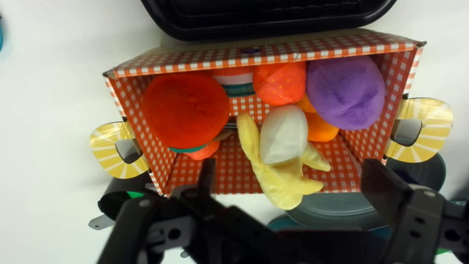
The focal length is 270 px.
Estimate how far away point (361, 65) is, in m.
0.227
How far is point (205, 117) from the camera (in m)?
0.242
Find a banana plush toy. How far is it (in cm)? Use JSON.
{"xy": [285, 186], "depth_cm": 26.4}
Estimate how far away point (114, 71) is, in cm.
22.1
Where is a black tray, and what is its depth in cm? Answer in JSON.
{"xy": [191, 19], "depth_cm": 28.1}
